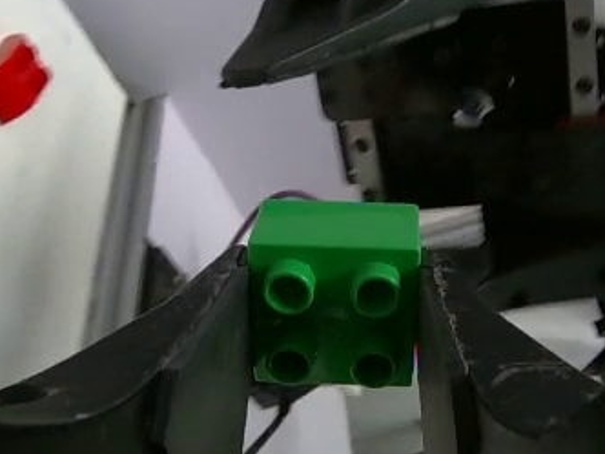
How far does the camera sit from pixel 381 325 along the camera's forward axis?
0.439 feet

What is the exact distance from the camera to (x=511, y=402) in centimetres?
7.0

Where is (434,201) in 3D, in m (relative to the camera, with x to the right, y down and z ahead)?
(0.050, -0.010, 0.270)

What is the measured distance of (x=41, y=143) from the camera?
0.480 metres

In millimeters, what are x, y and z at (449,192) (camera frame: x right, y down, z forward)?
(55, -13, 264)

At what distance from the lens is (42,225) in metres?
0.458

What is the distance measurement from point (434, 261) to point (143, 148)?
54.1 cm

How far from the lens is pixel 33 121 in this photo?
480mm

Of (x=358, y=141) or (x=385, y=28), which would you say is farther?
(x=358, y=141)

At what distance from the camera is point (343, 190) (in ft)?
2.714

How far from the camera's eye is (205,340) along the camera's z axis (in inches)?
3.85

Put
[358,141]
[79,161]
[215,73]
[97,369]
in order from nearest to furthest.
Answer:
[97,369] < [358,141] < [79,161] < [215,73]

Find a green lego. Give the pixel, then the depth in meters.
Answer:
(334,296), 0.133 meters

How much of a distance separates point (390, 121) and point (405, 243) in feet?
0.443

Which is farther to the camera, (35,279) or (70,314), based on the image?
(70,314)

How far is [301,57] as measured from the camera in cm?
17.1

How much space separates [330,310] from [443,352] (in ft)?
0.149

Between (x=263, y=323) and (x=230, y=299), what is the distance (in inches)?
0.85
